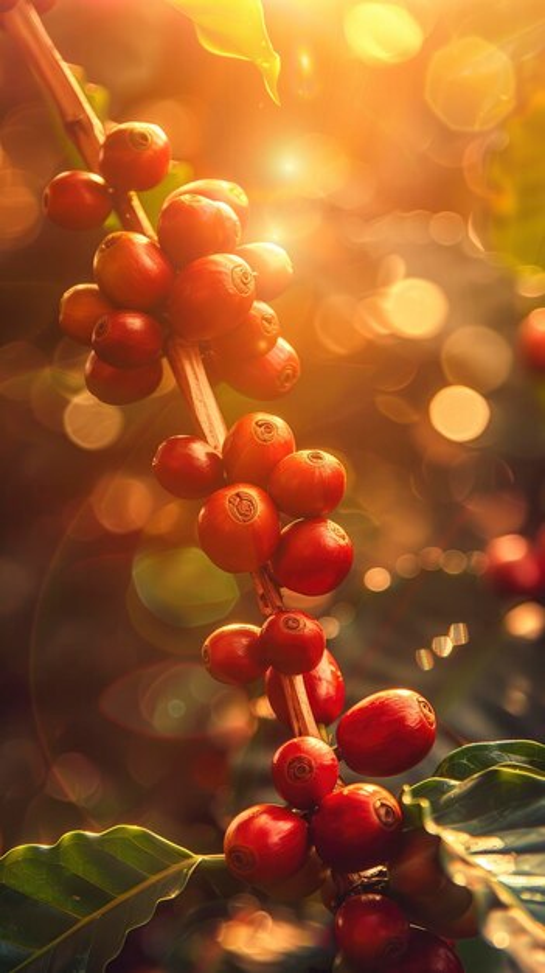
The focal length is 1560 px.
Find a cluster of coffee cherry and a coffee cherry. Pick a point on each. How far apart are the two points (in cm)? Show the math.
Cluster of coffee cherry: pixel (263, 540), depth: about 23.7 cm
Coffee cherry: pixel (387, 732), depth: about 23.6 cm
Difference in the image plane: about 3.5 cm
Depth difference = 23.7 - 23.6 = 0.1 cm
Straight-line distance = sqrt(difference in the image plane^2 + depth difference^2) = sqrt(3.5^2 + 0.1^2) = 3.5 cm
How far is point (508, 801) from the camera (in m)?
0.22
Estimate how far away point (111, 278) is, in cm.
24.3
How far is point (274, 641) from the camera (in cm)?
23.4
